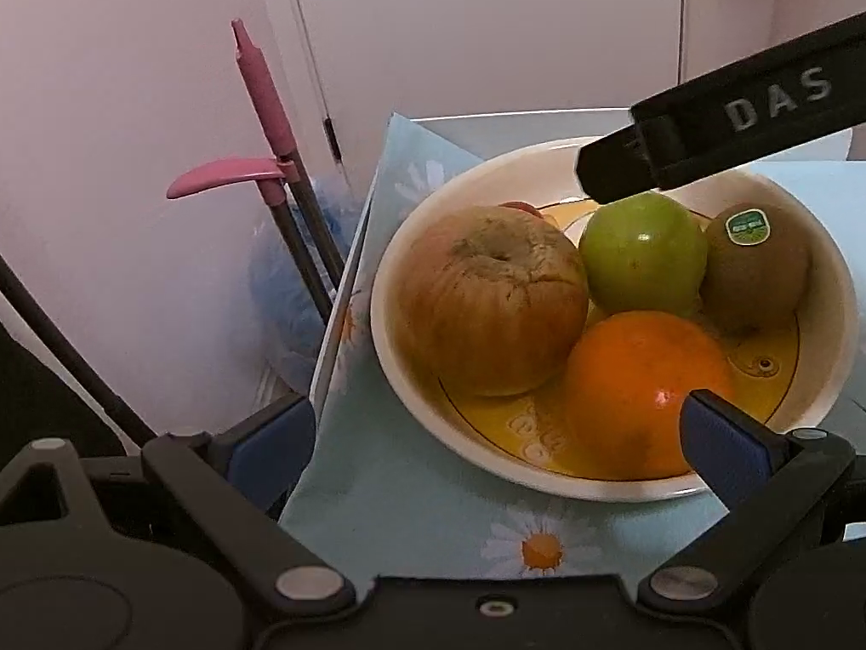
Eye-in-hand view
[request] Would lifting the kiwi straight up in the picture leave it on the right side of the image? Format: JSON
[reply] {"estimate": "yes"}
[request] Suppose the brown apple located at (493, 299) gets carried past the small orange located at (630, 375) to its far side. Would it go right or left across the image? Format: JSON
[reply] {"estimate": "right"}
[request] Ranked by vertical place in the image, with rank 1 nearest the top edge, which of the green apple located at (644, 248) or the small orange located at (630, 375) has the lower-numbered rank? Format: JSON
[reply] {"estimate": "the green apple"}
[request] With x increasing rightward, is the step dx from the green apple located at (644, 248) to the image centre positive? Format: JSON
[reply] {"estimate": "no"}
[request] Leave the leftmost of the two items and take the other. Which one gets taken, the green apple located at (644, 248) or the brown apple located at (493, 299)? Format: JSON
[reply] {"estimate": "the green apple"}
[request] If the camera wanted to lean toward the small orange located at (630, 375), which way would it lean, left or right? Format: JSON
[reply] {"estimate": "right"}
